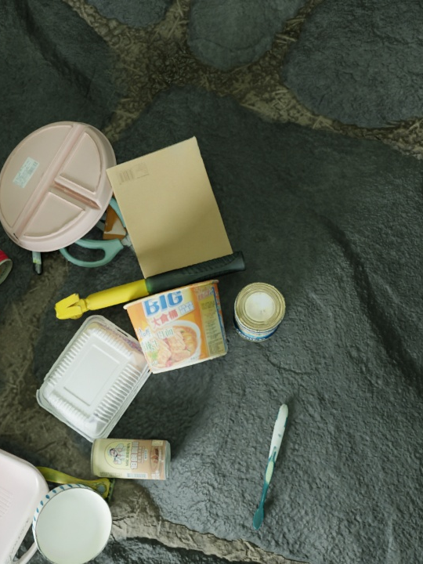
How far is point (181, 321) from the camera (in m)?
1.030
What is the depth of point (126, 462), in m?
1.062
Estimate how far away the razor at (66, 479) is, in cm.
111.0
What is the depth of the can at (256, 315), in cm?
109.1
